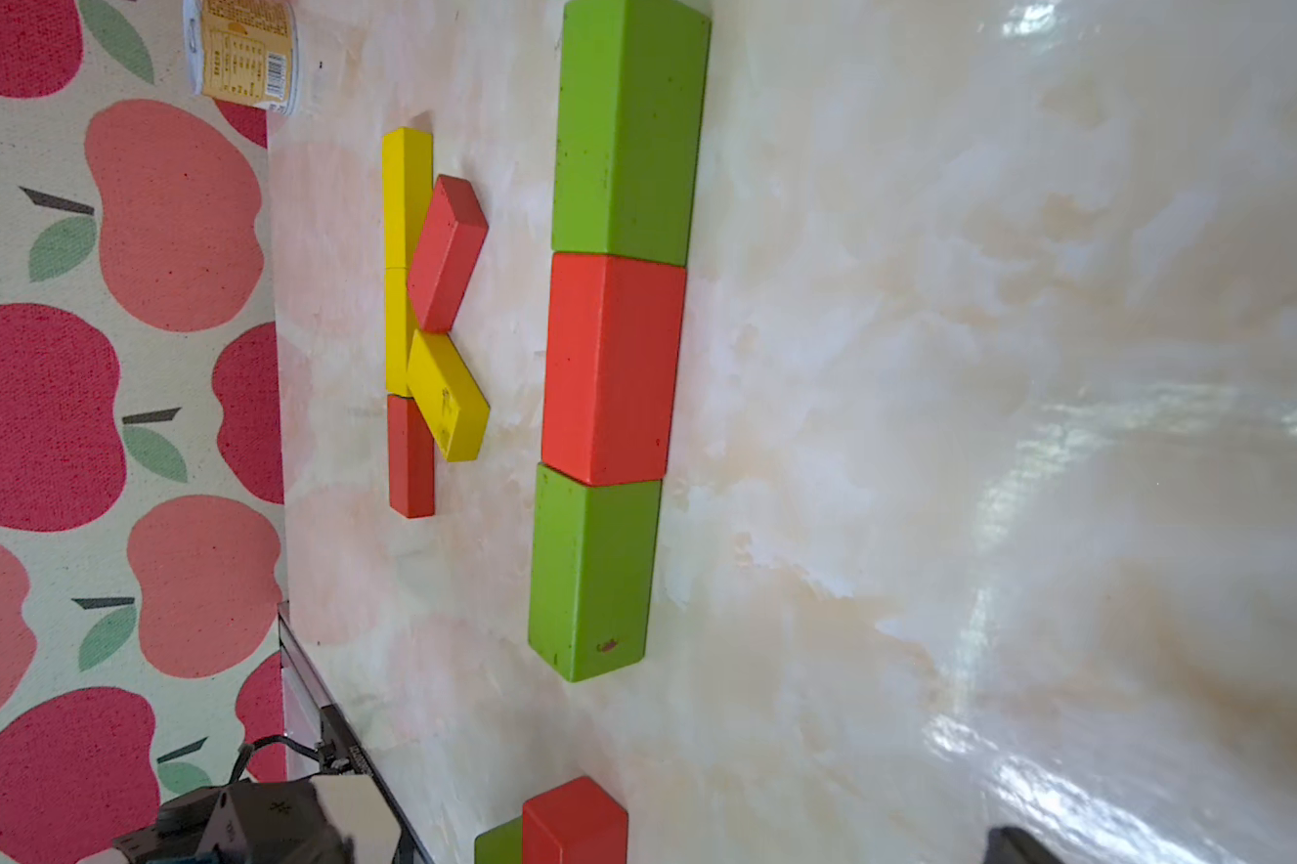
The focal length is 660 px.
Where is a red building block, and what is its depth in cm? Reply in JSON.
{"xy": [456, 221], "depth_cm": 27.5}
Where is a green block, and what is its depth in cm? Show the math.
Location: (632, 55)
Opposite edges: (558, 113), (700, 126)
Apparent span = sqrt((700 - 558)**2 + (126 - 113)**2) = 143 px
Physical span ~ 3.9 cm
Distance = focal length * physical span / apparent span = 660 * 3.9 / 143 = 18.0 cm
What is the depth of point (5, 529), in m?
0.58
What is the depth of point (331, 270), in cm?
46.3
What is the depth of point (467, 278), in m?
0.30
